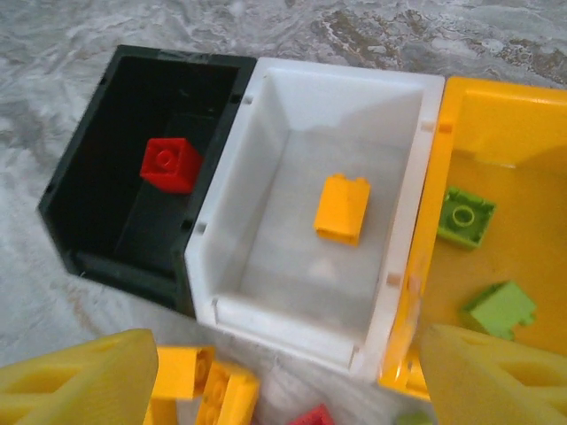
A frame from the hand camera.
<question>Suppose the image is mirrored so that its top and bottom trade places. Is the black bin at [106, 177] then on the right or left side?</question>
<answer>left</answer>
<question>When the red lego at [171, 165] is pulled away from the orange lego at [342, 209], which side of the red lego at [171, 165] goes first, left or right?</question>
<answer>left</answer>
<question>Suppose you trimmed away the left half of the picture. Would most of the red lego at [171, 165] remain?</question>
<answer>no</answer>
<question>If the black bin at [106, 177] and the orange lego at [342, 209] were moved into a crowded drawer, which would need the smaller clear patch, the black bin at [106, 177] or the orange lego at [342, 209]?</question>
<answer>the orange lego</answer>
